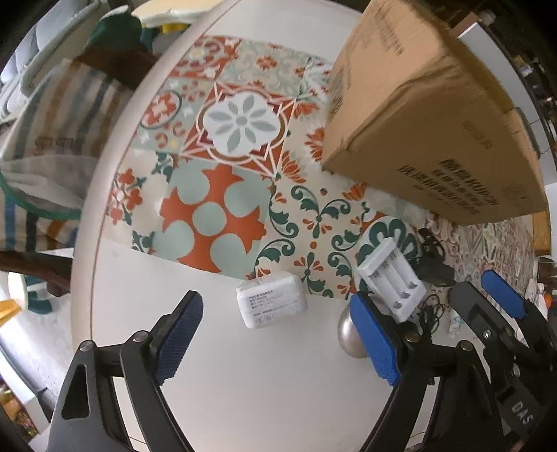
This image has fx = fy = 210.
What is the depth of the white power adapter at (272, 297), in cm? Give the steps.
True size ≈ 4.3 cm
Edges: (239, 309), (303, 287)
Apparent size = √((303 − 239)² + (309 − 287)²) = 68 px
Distance from the camera = focal length × true size / apparent size = 210 × 4.3 / 68 = 13.3 cm
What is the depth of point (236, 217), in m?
0.175
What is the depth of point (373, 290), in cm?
18.4
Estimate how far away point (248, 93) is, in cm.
18.6
